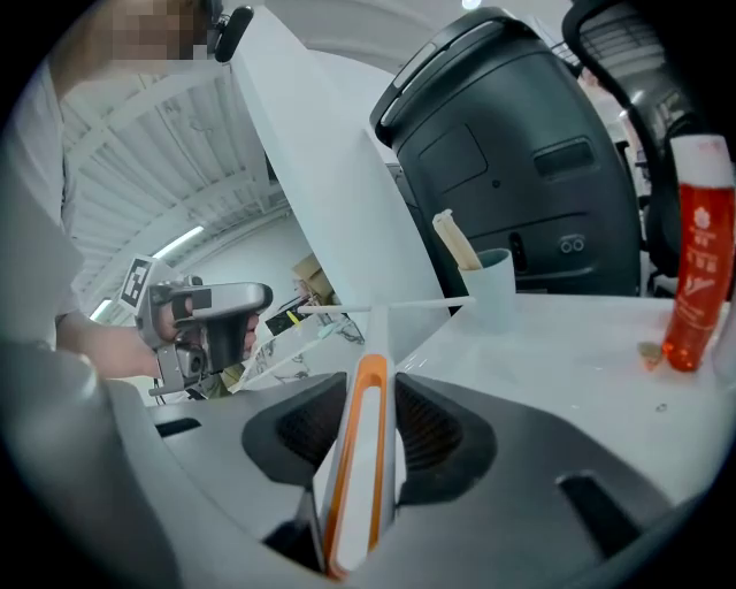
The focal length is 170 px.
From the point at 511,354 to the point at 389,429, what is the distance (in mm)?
217

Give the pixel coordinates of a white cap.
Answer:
[703,161]

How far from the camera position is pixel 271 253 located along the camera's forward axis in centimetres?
350.6

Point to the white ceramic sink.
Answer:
(574, 356)

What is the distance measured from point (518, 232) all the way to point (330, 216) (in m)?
0.402

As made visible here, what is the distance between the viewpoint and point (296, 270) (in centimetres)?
167.5

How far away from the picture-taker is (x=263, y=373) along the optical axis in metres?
0.461

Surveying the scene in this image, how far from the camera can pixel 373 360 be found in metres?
0.114

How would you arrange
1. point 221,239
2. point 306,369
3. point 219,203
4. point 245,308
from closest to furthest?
1. point 245,308
2. point 306,369
3. point 219,203
4. point 221,239

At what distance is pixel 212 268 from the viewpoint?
2.998 metres

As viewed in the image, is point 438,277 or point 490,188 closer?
point 490,188

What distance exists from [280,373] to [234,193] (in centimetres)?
330.0

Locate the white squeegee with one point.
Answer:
[361,460]

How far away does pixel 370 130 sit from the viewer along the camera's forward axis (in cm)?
38.9

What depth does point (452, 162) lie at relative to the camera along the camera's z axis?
1.046 feet

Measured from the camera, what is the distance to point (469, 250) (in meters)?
0.208

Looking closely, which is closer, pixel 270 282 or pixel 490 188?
pixel 490 188

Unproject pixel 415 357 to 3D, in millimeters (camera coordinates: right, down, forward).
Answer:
(79, 110, 273)

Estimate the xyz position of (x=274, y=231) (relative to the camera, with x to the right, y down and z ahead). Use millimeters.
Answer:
(-2118, -1346, 3526)

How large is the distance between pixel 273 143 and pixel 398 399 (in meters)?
0.573
